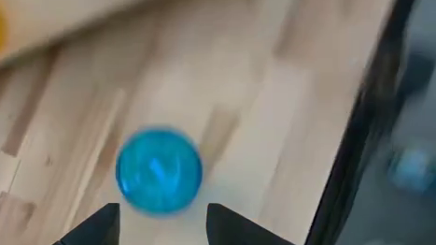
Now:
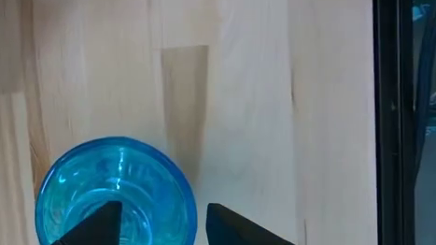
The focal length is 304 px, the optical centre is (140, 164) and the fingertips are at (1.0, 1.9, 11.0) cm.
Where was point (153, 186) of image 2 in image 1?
[178, 165]
